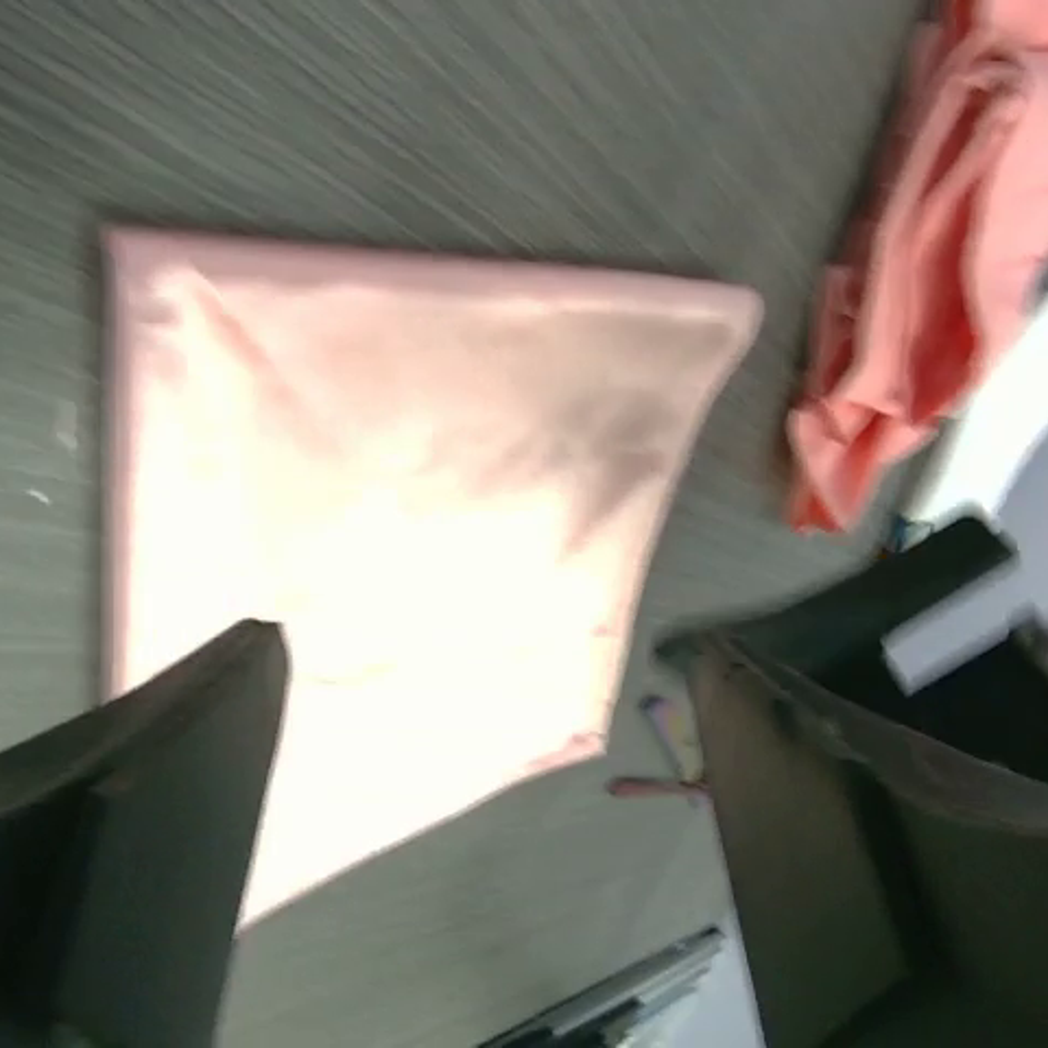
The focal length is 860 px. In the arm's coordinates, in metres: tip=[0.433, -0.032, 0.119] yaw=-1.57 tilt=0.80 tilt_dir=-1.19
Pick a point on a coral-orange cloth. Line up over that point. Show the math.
Coral-orange cloth: pixel (939, 265)
Where the gripper would land: (201, 430)
Error right in the picture ≈ 0.358 m
Error up in the picture ≈ -0.028 m, ignoring height (the point only appears above the landing spot because of the viewpoint)
Picture right, in the arm's axes = (cos(yaw), sin(yaw)) = (cos(-1.57), sin(-1.57)) = (0.001, -1.000)
Picture up, in the arm's axes = (-sin(yaw), cos(yaw)) = (1.000, 0.001)
Move = error right · picture right + error up · picture up = 0.358 · (0.001, -1.000) + (-0.028) · (1.000, 0.001) = (-0.028, -0.358) m
Target = tip + move = (0.433, -0.032) + (-0.028, -0.358) = (0.405, -0.390) m
Length of the move = √((-0.028)² + (-0.358)²) = 0.359 m
Lined up to begin with (within 0.02 m)? 0.359 ≥ 0.02, so no
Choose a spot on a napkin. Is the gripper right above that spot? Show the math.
Napkin: pixel (394, 481)
Where the gripper would land: (201, 430)
Error right in the picture ≈ 0.058 m
Error up in the picture ≈ -0.041 m
Picture right, in the arm's axes = (cos(yaw), sin(yaw)) = (cos(-1.57), sin(-1.57)) = (0.001, -1.000)
Picture up, in the arm's axes = (-sin(yaw), cos(yaw)) = (1.000, 0.001)
Move = error right · picture right + error up · picture up = 0.058 · (0.001, -1.000) + (-0.041) · (1.000, 0.001) = (-0.041, -0.058) m
Target = tip + move = (0.433, -0.032) + (-0.041, -0.058) = (0.392, -0.090) m
Length of the move = √((-0.041)² + (-0.058)²) = 0.071 m
Lined up (within 0.02 m)? 0.071 ≥ 0.02, so no
